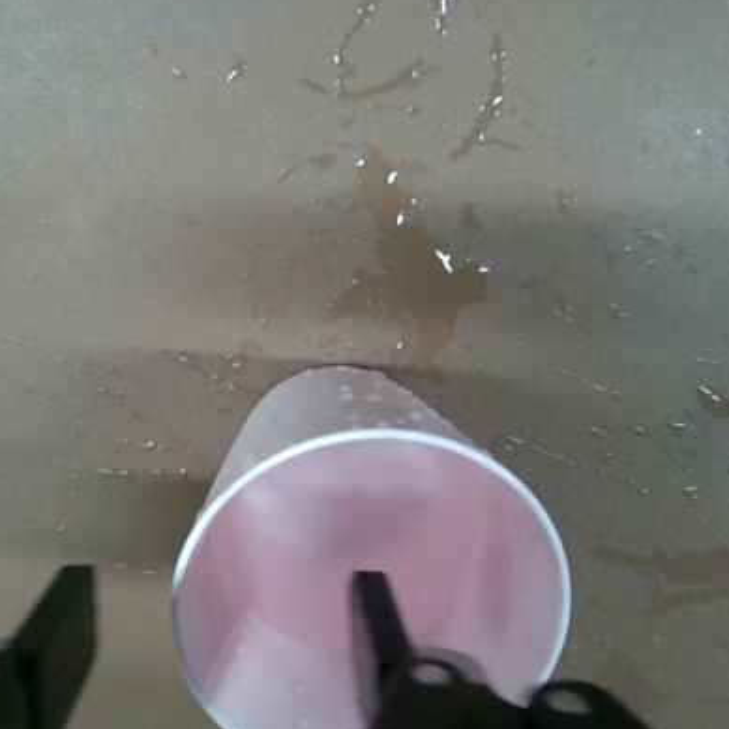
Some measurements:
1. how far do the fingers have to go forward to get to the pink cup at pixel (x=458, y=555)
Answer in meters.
0.018 m
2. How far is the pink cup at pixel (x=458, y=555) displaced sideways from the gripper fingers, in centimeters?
5.8 cm right
